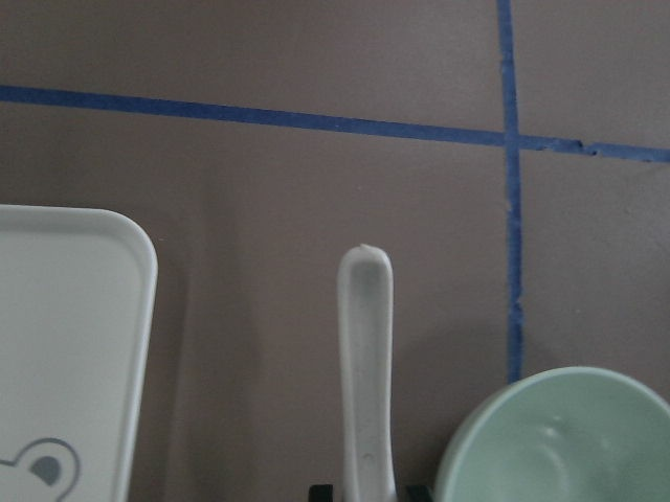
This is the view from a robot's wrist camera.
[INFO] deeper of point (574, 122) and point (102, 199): Point (574, 122).
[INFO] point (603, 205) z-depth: 0.315 m.
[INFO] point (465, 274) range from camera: 0.292 m.
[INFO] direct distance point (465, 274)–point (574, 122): 0.133 m.
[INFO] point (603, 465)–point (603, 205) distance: 0.158 m.
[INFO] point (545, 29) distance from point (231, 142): 0.232 m.
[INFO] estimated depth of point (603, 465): 0.265 m.
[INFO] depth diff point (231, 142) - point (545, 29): -0.049 m.
